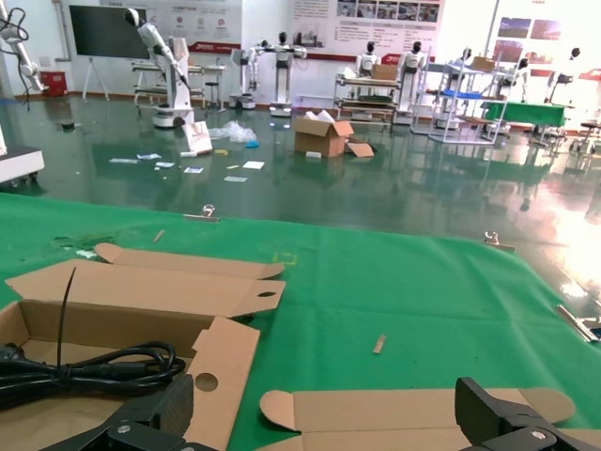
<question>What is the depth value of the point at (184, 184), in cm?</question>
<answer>311.4 cm</answer>
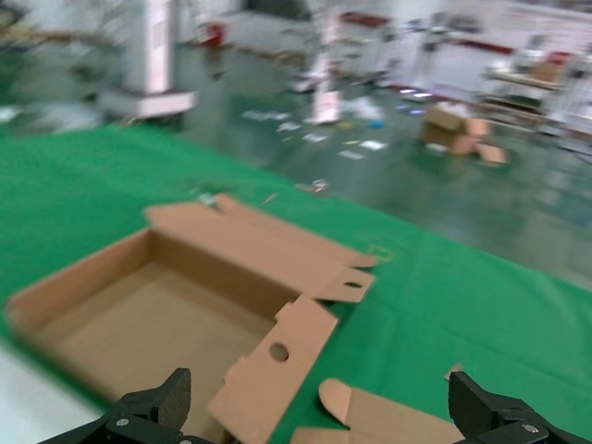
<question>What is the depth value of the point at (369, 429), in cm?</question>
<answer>34.1 cm</answer>
